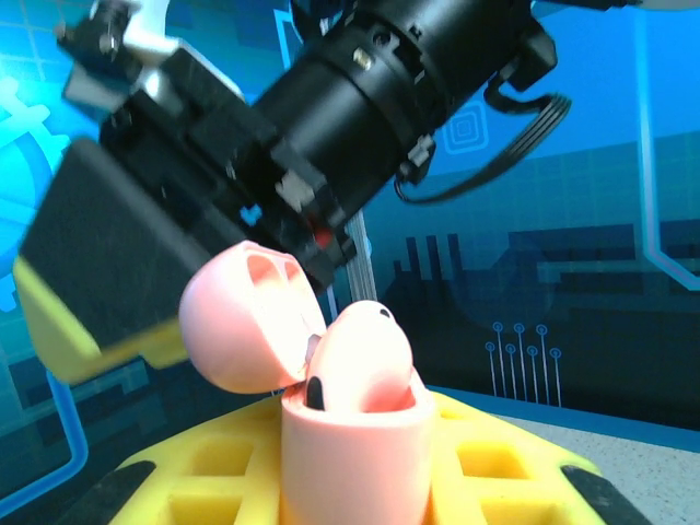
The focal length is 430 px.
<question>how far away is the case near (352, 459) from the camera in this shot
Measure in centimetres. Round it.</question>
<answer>5 centimetres</answer>
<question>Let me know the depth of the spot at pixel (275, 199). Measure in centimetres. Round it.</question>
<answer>14 centimetres</answer>
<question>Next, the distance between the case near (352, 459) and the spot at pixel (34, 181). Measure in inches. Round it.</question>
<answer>23 inches</answer>
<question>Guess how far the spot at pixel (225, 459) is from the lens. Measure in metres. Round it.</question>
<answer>0.06 metres</answer>
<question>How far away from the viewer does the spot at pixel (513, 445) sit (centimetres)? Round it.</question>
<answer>6 centimetres</answer>
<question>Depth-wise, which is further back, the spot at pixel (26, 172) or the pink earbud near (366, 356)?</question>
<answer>the spot at pixel (26, 172)</answer>
